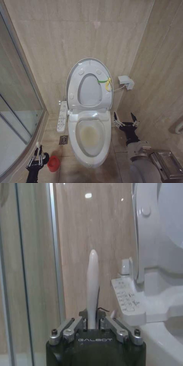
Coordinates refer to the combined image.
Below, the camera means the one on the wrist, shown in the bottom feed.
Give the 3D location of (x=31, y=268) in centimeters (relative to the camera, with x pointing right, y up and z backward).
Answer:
(-28.8, 2.2, -58.1)

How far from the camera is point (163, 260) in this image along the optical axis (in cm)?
48.1

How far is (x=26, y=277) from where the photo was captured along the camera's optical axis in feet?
1.761

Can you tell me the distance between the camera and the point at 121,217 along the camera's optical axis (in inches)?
30.43

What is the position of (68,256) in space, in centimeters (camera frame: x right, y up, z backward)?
(-15.1, 8.4, -78.7)

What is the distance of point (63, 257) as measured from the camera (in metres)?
0.788

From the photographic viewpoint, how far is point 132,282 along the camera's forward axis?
21.64 inches

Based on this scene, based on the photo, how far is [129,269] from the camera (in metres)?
0.669

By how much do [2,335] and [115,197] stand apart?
1.061m

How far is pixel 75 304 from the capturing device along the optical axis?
0.769 meters

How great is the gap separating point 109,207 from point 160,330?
605 millimetres

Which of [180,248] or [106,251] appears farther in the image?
[106,251]

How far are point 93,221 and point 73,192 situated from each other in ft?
0.650

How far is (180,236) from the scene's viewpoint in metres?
0.522

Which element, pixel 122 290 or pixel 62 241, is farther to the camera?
pixel 62 241

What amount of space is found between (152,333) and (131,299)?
9.7 cm

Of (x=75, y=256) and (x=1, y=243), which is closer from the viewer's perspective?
(x=1, y=243)
